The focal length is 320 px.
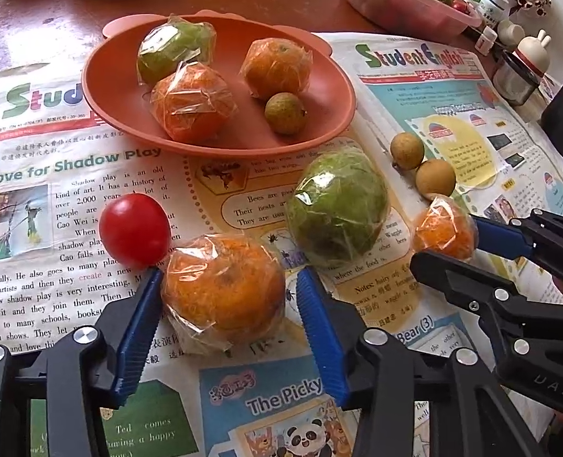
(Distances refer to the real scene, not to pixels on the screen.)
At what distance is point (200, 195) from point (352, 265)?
7.9 centimetres

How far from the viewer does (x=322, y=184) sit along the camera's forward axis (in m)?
0.124

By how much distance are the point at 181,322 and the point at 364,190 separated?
0.275ft

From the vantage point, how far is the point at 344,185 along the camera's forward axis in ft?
0.403

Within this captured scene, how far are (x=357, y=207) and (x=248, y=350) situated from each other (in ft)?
0.227

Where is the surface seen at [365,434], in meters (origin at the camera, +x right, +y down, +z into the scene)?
(0.019, 0.042, 0.055)

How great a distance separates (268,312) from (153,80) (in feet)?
0.431

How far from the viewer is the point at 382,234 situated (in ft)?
0.545

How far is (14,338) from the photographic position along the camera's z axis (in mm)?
90

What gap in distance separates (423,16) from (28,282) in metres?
0.409

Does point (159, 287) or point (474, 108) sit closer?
point (159, 287)

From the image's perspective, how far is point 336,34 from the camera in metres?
0.263

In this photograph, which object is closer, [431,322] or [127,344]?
[127,344]

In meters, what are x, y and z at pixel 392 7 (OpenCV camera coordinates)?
(0.136, -0.239, 0.285)

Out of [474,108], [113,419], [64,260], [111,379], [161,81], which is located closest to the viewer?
[111,379]

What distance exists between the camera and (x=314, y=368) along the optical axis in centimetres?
12.4

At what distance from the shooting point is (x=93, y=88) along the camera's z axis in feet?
0.434

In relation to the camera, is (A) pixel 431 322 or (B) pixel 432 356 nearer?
(B) pixel 432 356

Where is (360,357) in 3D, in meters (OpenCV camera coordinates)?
(0.021, 0.034, 0.078)

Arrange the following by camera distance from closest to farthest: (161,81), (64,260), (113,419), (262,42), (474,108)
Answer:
(113,419)
(64,260)
(161,81)
(262,42)
(474,108)

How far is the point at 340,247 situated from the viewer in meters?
0.124

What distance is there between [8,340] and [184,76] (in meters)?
0.141

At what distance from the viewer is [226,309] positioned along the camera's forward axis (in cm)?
9.5
